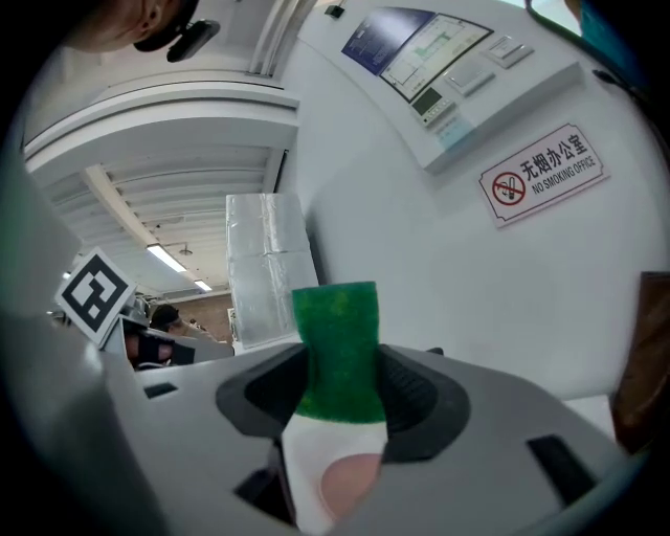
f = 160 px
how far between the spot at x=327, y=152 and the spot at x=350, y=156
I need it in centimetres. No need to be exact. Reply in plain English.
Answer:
The real-world distance between the spot at x=327, y=152 and the spot at x=350, y=156 is approximately 22 centimetres.
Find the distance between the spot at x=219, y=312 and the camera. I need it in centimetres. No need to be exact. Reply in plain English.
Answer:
Looking through the camera, the spot at x=219, y=312 is about 467 centimetres away.
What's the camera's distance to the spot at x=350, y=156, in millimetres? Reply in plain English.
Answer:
Looking through the camera, the spot at x=350, y=156 is about 553 millimetres away.
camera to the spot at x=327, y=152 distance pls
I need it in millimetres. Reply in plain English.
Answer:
The camera sees the spot at x=327, y=152 at a depth of 687 millimetres.
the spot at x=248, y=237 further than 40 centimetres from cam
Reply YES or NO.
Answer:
YES
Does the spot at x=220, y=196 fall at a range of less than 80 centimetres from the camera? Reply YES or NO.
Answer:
NO
